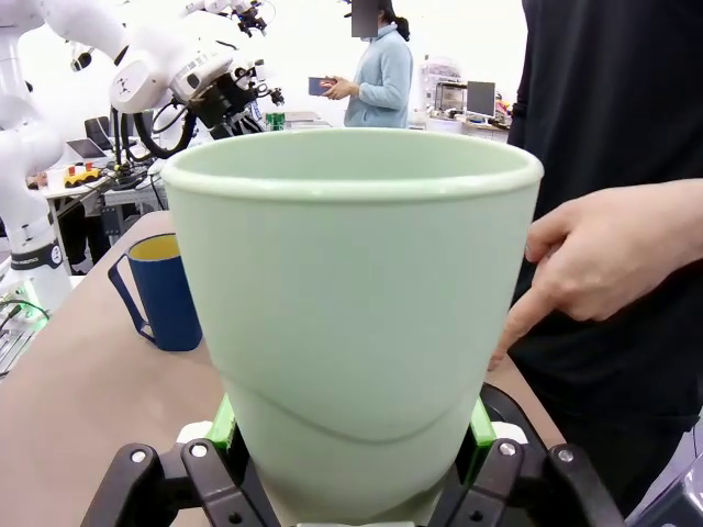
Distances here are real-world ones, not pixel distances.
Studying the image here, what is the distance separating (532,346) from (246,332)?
421mm

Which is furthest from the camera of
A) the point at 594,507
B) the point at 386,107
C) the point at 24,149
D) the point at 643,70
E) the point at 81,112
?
the point at 81,112

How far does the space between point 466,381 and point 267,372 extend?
40mm

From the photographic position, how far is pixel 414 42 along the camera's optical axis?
4263 millimetres

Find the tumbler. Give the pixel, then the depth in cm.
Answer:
[352, 318], 6.0 cm

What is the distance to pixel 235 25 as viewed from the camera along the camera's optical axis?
1.560m

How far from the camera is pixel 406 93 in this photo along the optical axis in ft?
6.140

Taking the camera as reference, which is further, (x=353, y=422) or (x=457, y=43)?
(x=457, y=43)

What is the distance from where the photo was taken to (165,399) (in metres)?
0.346

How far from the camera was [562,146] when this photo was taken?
0.357 m

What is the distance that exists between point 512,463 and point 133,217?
204.1 cm

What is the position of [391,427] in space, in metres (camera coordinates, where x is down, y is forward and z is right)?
(0.031, 0.074, 0.008)

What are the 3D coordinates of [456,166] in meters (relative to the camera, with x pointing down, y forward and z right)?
(-0.029, 0.104, 0.029)

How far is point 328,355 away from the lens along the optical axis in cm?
6.3

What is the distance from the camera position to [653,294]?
29.8cm

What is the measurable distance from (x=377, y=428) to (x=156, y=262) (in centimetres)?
33.9

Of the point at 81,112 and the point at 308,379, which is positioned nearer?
the point at 308,379

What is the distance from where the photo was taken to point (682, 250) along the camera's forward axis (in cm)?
18.6
